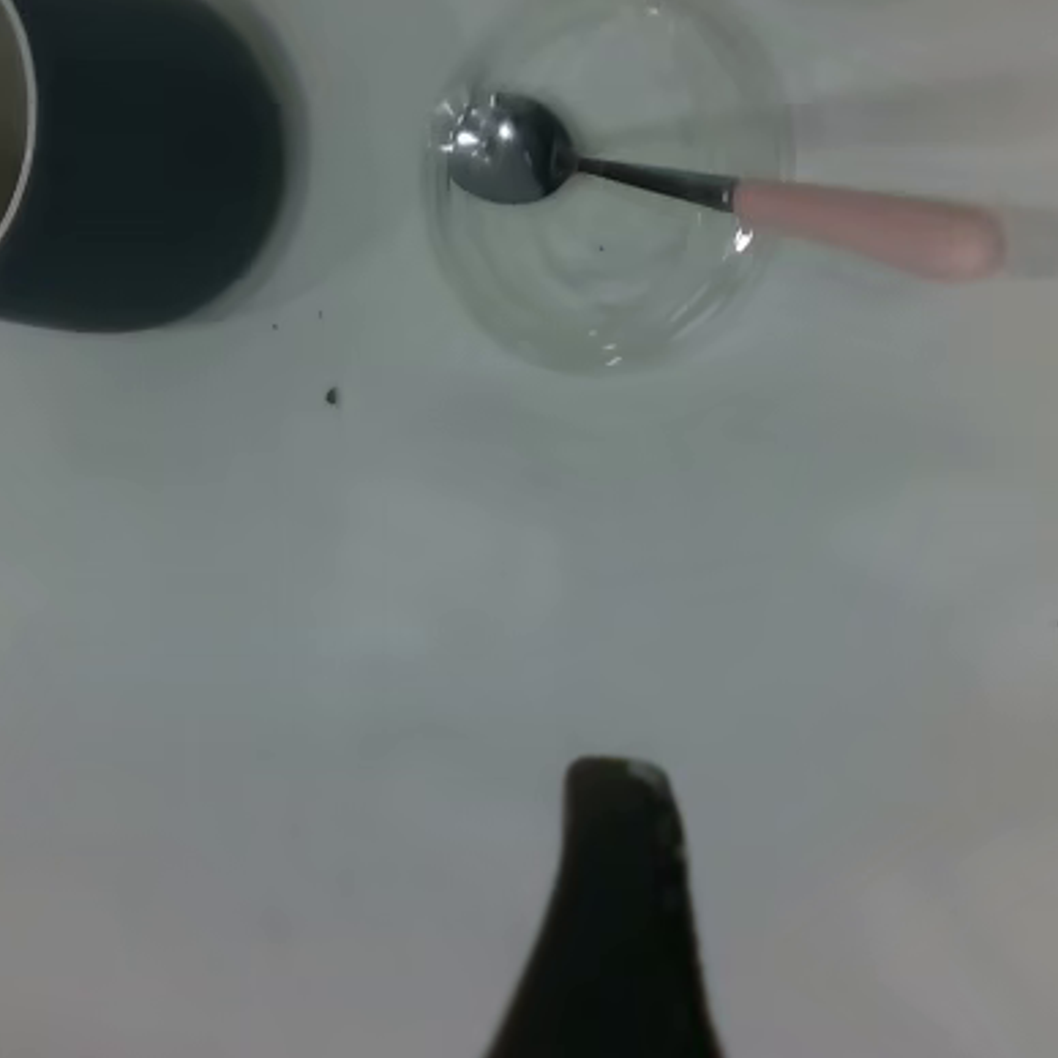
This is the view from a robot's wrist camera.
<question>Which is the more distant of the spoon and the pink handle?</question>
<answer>the spoon</answer>
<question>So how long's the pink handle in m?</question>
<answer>about 0.059 m</answer>
